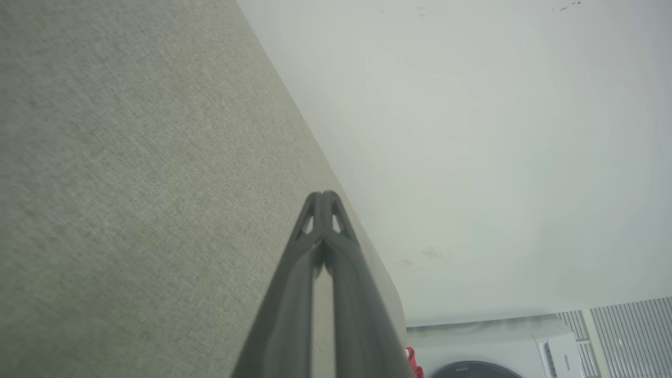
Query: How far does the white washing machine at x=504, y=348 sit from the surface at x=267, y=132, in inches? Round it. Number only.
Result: 50
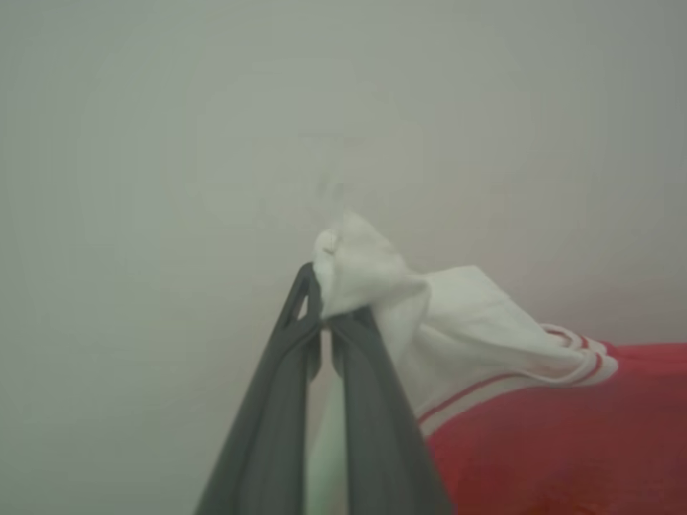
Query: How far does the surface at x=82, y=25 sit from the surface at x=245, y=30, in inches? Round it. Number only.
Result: 4
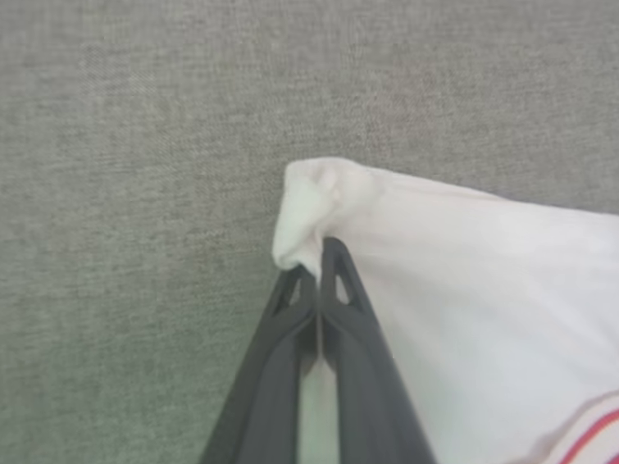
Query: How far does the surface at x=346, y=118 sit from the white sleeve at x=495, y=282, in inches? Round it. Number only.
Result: 3
